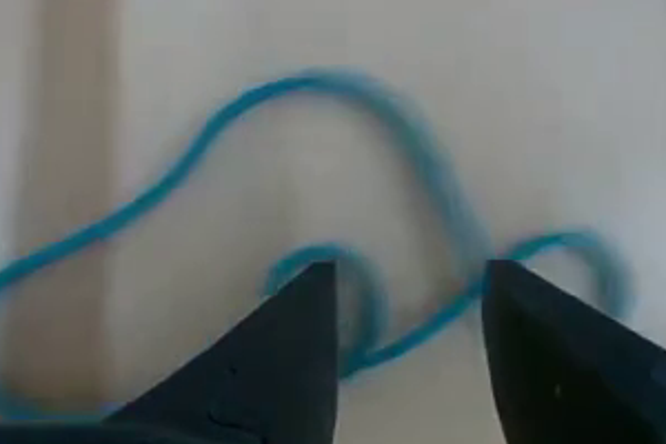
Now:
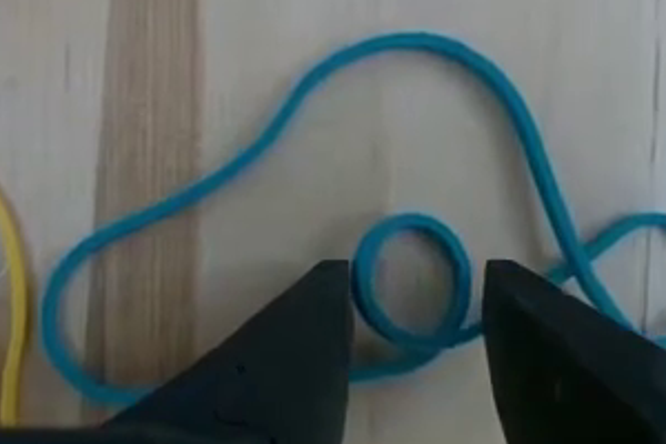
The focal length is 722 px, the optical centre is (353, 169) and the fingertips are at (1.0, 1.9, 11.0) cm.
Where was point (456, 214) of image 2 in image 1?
[363, 237]
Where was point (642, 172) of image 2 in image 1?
[542, 195]
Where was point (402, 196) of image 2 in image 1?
[310, 222]
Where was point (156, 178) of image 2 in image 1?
[73, 211]
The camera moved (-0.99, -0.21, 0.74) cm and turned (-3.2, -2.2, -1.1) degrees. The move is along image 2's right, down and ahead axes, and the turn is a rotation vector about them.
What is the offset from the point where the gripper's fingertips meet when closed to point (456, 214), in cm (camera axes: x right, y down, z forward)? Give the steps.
Match in image 1: (363, 237)
Lens distortion: small
Corrected for the turn = (363, 237) rotated by (3.2, 2.2, 1.1) degrees = (390, 197)
Disparity in x = 390 - 456 = -66 px
Pixels from centre = 390 - 353 = 37 px
Depth = (focal length * move right - pixels from centre * move ahead) / disparity = (722 * (-0.99) - 37 * 0.74) / (-66) = (-714.78 - 27.38) / (-66) = -742.16 / (-66) = 11.2 cm
Right of the camera = (x - centre x) * depth / focal length = (456 - 353) * 11.2 / 722 = 1.6 cm
Down from the camera = (y - centre y) * depth / focal length = (214 - 169) * 11.2 / 722 = 0.7 cm
Offset = (right, down, depth) - fingertips = (1.6, 0.7, 11.2) - (1.0, 1.9, 11.0) = (0.6, -1.2, 0.2) cm
Between the fingers? maybe
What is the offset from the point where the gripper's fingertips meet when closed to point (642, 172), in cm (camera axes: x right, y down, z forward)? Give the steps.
Match in image 1: (542, 195)
Lens distortion: small
Corrected for the turn = (542, 195) rotated by (3.2, 2.2, 1.1) degrees = (572, 159)
Disparity in x = 572 - 642 = -70 px
Pixels from centre = 572 - 353 = 219 px
Depth = (focal length * move right - pixels from centre * move ahead) / disparity = (722 * (-0.99) - 219 * 0.74) / (-70) = (-714.78 - 162.06) / (-70) = -876.84 / (-70) = 12.5 cm
Right of the camera = (x - centre x) * depth / focal length = (642 - 353) * 12.5 / 722 = 5.0 cm
Down from the camera = (y - centre y) * depth / focal length = (172 - 169) * 12.5 / 722 = 0.1 cm
Offset = (right, down, depth) - fingertips = (5.0, 0.1, 12.5) - (1.0, 1.9, 11.0) = (4.0, -1.8, 1.5) cm
Between the fingers? no
